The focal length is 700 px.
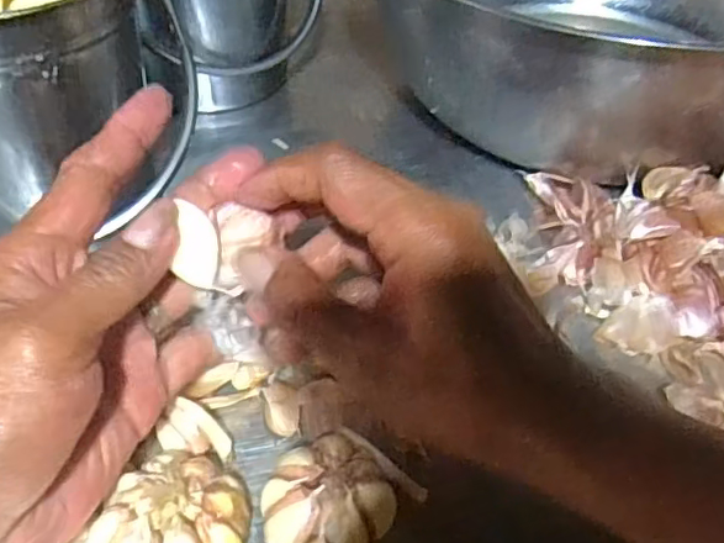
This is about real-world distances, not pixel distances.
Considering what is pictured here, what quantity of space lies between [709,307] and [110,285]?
26.1 centimetres

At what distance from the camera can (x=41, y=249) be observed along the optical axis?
23.3cm

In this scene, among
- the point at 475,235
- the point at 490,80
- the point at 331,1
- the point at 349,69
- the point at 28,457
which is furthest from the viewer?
the point at 331,1

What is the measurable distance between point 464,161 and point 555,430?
24.2 centimetres

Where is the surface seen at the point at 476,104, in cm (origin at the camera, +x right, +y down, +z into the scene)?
(6.9, -10.1, 41.8)

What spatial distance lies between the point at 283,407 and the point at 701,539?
6.35 inches

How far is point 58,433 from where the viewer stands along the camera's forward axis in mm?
208

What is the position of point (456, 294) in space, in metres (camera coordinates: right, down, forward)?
(0.030, 0.007, 0.219)

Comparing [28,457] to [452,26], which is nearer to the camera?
[28,457]

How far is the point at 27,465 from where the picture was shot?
0.665ft

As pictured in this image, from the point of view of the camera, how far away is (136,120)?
10.21 inches

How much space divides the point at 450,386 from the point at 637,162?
21.8 centimetres

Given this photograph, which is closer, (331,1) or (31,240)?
(31,240)

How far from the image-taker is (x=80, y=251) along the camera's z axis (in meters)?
0.24

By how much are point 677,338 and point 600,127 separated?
0.13m

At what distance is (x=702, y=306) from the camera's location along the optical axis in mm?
322

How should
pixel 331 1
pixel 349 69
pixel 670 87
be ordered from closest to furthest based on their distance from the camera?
pixel 670 87 < pixel 349 69 < pixel 331 1

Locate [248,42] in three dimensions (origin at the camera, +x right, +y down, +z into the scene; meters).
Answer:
(-0.073, -0.148, 0.458)

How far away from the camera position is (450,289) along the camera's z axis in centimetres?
21.9

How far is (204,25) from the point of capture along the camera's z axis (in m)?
0.45

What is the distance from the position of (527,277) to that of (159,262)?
19.2 centimetres

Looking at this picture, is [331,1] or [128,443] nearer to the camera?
[128,443]

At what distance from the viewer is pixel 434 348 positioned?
22.2cm
